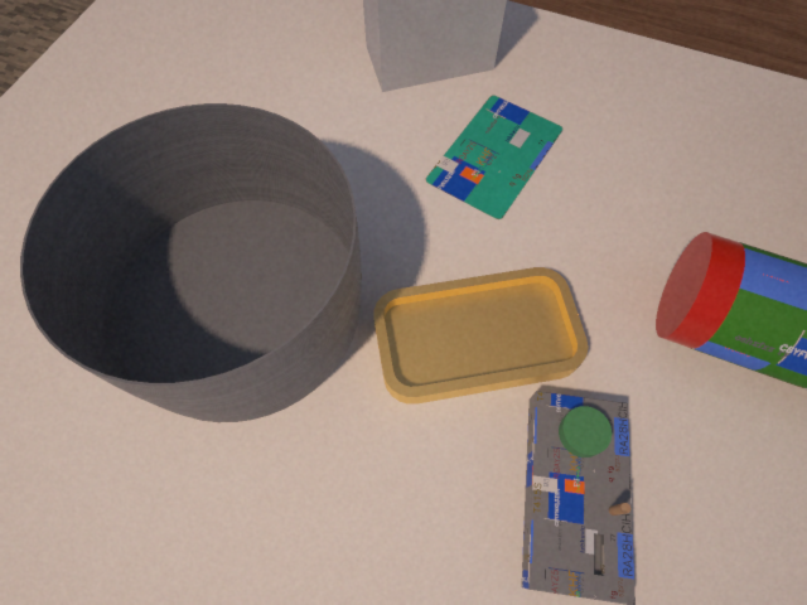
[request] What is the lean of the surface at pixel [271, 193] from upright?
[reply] approximately 5 degrees
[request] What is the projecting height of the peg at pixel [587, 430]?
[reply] approximately 8 millimeters
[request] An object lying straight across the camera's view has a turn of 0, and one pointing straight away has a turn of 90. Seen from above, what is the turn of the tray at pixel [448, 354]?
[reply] approximately 10 degrees
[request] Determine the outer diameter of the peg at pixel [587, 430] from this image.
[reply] approximately 22 millimeters
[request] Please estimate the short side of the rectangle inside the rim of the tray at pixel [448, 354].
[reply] approximately 49 millimeters
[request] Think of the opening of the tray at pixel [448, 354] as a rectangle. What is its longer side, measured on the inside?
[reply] approximately 94 millimeters
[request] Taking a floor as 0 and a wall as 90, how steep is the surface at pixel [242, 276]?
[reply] approximately 0 degrees
